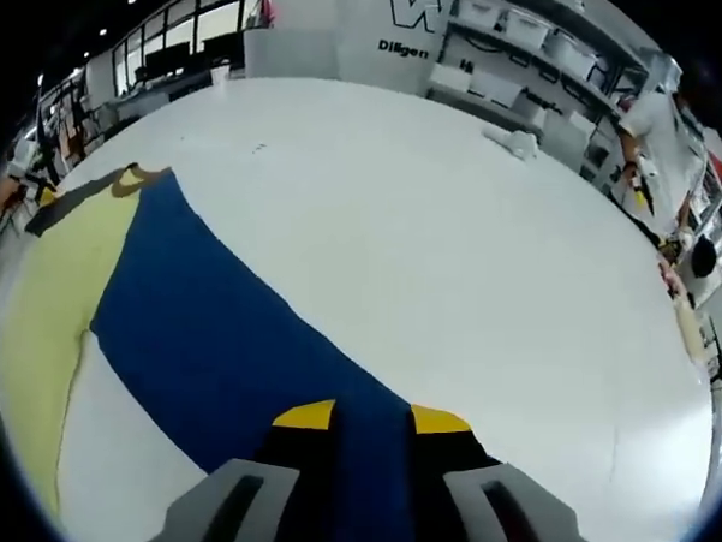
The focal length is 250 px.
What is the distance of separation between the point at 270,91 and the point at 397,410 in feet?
2.40

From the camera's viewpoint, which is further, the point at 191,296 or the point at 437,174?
the point at 437,174

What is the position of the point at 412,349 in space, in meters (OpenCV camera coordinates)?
(0.032, 0.049, 0.151)

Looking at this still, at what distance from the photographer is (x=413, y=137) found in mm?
373

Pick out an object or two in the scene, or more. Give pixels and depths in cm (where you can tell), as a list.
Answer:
- garment [209, 337]: 13.3 cm
- collar [131, 178]

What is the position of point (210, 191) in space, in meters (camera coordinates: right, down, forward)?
(-0.158, -0.086, 0.226)

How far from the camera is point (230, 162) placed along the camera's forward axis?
26.5 centimetres

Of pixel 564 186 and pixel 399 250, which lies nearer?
pixel 399 250

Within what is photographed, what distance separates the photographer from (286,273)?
0.17 meters

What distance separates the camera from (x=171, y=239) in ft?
0.57

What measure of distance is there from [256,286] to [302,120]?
0.34 metres

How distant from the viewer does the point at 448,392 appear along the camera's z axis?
0.445 ft

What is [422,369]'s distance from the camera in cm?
14.4

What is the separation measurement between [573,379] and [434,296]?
14.9 centimetres

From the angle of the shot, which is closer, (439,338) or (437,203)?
(439,338)

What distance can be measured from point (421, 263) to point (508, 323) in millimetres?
86

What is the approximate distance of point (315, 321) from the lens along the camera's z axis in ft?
0.51

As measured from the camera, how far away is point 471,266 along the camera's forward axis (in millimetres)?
203
